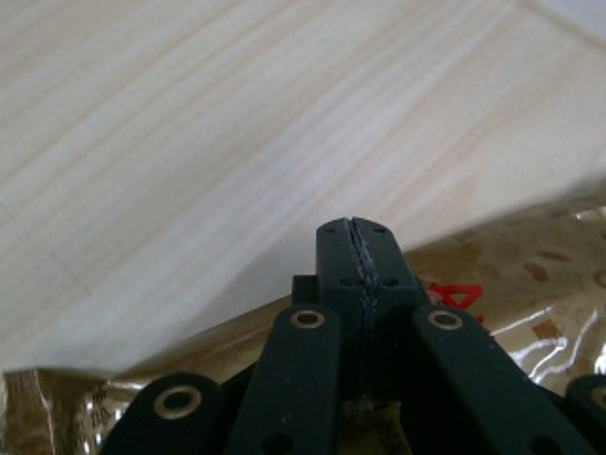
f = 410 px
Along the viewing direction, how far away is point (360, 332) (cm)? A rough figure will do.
Somewhere near 8 cm.
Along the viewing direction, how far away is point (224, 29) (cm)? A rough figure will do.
Somewhere near 16 cm.
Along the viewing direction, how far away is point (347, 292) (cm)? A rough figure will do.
Somewhere near 7 cm.
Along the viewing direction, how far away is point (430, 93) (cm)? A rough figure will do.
Somewhere near 15 cm.
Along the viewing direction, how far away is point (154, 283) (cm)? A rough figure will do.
Somewhere near 12 cm.
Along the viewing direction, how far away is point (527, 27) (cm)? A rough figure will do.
Somewhere near 16 cm.
